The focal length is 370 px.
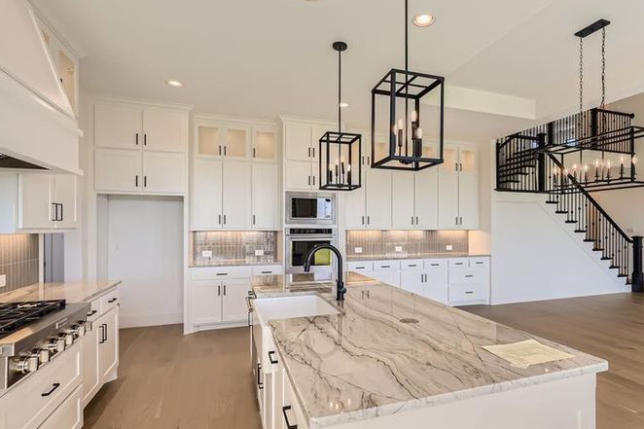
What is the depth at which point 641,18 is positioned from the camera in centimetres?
271

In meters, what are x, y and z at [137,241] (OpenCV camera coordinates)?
(-2.51, 0.39, 5.49)

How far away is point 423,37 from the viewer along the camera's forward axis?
3070 mm

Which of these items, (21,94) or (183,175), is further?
(183,175)

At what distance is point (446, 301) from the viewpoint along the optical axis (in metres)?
5.93

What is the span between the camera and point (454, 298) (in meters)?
5.93

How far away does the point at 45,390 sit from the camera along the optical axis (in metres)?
2.14

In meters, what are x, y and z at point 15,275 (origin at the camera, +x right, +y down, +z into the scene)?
(-2.40, 0.50, 3.26)

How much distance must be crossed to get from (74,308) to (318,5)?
259 cm

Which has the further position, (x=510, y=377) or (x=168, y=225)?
(x=168, y=225)

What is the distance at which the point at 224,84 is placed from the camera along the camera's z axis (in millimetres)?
4287

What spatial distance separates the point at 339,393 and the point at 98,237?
4.93 m

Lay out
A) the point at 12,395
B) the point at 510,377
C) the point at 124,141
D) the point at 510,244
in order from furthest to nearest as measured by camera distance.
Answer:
the point at 510,244 → the point at 124,141 → the point at 12,395 → the point at 510,377

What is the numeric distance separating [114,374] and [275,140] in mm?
3570

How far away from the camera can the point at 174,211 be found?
5.62m

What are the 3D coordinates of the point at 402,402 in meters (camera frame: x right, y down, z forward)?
(0.23, 0.54, 1.01)

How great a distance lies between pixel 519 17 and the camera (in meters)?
2.69

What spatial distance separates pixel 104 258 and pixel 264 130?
2742mm

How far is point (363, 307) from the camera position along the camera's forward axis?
7.29 feet

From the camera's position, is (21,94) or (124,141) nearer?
(21,94)

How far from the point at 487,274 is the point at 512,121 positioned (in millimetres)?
2636

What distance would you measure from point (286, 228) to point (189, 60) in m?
2.41

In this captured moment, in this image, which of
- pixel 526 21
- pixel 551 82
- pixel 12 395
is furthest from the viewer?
pixel 551 82
